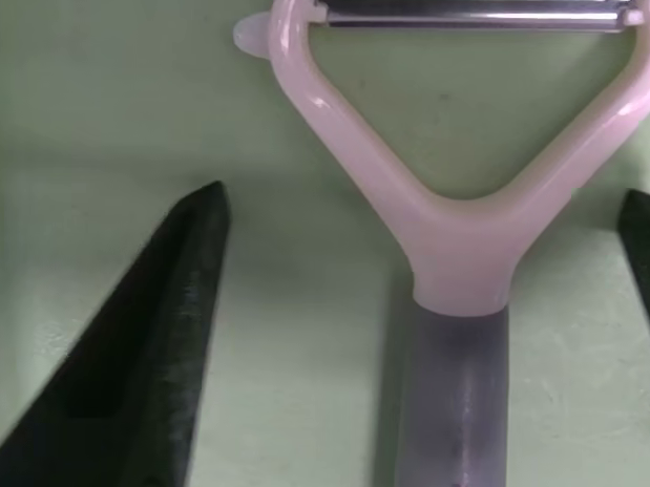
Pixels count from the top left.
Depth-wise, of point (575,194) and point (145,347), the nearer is point (145,347).
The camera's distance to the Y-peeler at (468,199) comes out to 4.8 inches.
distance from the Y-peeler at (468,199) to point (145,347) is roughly 2.5 inches
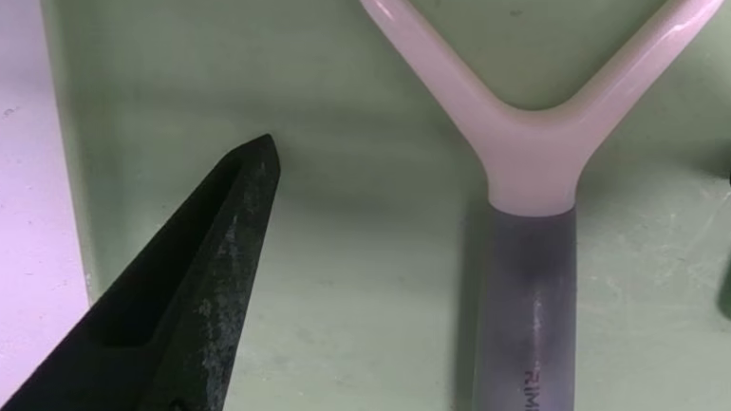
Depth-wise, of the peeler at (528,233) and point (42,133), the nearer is the peeler at (528,233).
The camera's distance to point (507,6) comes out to 4.3 inches.
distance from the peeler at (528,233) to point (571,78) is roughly 1.2 inches
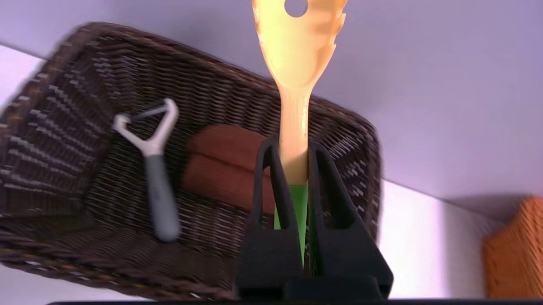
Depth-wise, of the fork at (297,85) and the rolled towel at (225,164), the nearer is the fork.
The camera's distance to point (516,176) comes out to 12.2 inches.
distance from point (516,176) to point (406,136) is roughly 5.6 inches
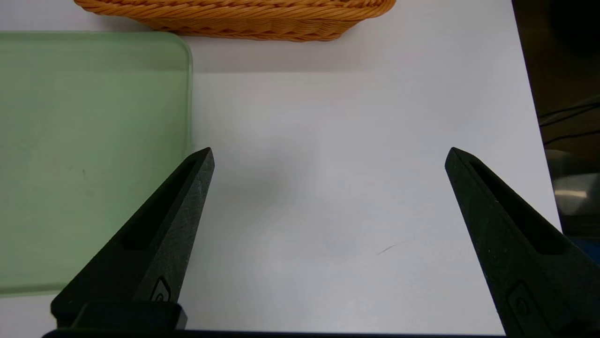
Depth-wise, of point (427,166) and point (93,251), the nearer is point (93,251).
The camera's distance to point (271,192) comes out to 12.7 inches.
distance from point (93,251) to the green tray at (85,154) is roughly 3.9 inches
